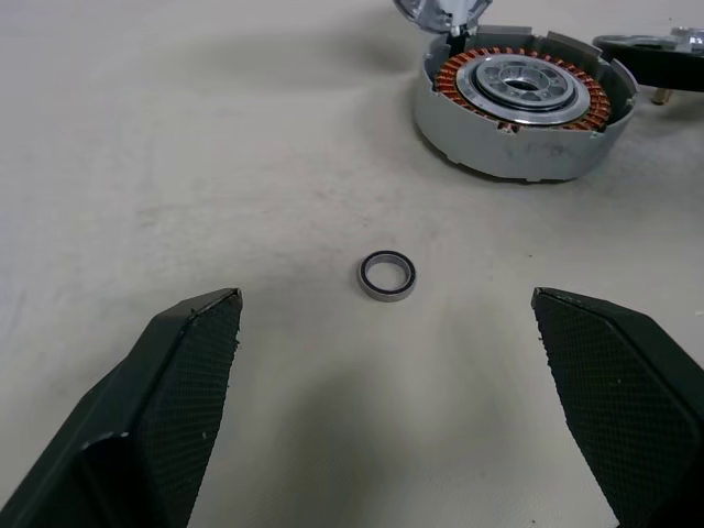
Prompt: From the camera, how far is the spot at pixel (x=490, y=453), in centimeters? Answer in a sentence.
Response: The range from the camera to the spot at pixel (x=490, y=453) is 11.7 centimeters.

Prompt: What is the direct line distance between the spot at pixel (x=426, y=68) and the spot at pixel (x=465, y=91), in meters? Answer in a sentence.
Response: The distance of the spot at pixel (x=426, y=68) from the spot at pixel (x=465, y=91) is about 0.023 meters.

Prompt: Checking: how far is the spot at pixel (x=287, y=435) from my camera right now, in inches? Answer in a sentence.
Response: From the lens, the spot at pixel (x=287, y=435) is about 4.7 inches away.

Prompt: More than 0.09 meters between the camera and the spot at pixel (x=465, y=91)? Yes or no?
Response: Yes.

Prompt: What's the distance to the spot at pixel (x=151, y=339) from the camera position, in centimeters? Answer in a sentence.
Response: In camera coordinates, the spot at pixel (x=151, y=339) has a depth of 7.1 centimeters.

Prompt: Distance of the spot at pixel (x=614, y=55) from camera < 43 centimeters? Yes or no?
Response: Yes.

